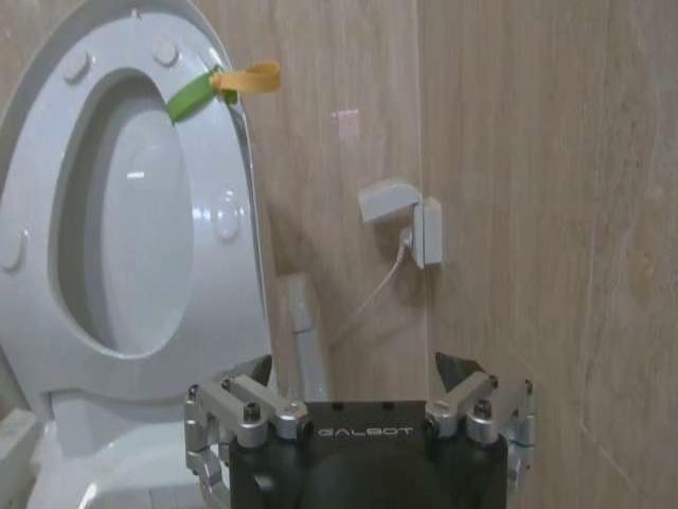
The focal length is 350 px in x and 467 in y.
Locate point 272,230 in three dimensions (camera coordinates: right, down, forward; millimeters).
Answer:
(-165, -54, 820)

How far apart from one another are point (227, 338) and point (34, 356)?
0.271m

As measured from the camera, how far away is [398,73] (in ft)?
2.507

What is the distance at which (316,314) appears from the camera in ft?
2.354

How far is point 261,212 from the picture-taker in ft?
1.544

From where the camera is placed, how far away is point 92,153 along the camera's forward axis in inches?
19.39

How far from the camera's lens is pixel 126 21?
0.483 meters

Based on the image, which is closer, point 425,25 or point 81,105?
point 81,105

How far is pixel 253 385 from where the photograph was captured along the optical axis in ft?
0.513

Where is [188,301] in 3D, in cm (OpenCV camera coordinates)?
(-20.3, 4.1, 45.0)

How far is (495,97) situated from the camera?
0.425 metres

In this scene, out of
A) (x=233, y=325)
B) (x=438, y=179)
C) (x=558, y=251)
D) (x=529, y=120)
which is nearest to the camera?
(x=558, y=251)

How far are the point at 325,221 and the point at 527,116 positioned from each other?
520mm

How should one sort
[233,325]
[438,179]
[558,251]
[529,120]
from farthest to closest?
[438,179]
[233,325]
[529,120]
[558,251]

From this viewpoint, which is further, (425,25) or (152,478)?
(425,25)

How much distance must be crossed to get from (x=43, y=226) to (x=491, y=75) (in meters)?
0.604

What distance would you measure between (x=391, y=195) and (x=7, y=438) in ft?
2.255

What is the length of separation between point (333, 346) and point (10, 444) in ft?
1.965

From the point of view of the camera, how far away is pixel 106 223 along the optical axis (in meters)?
0.515

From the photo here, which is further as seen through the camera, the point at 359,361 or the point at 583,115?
the point at 359,361

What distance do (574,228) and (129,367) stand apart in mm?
545

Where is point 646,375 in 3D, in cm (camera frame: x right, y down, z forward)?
(20.6, 5.8, 22.8)

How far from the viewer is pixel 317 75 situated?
0.760 meters
